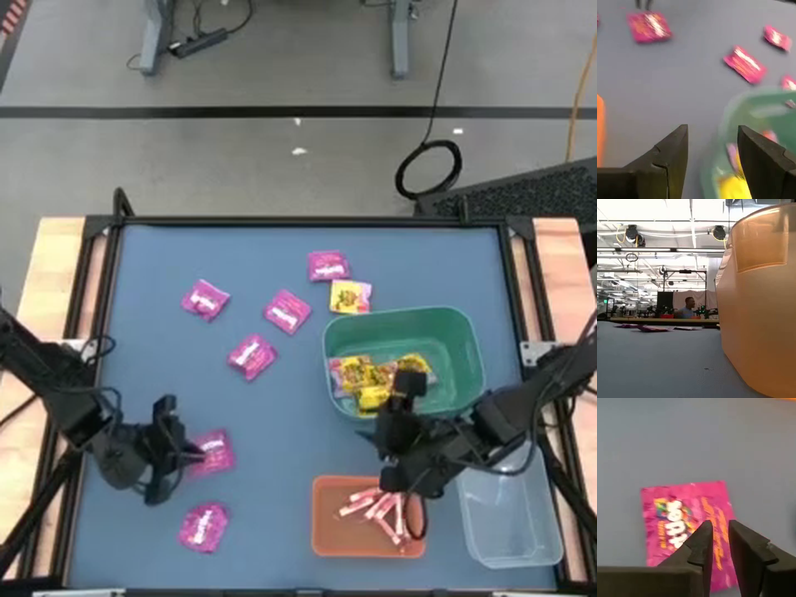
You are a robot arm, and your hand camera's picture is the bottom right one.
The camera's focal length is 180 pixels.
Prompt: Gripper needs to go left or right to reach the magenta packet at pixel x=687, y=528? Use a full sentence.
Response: Relative to my fingers, the magenta packet at pixel x=687, y=528 is on my left.

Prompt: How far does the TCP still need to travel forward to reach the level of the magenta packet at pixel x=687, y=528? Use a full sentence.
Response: The forward offset of the magenta packet at pixel x=687, y=528 from the gripper's fingertips along the tool axis is 0.025 meters.

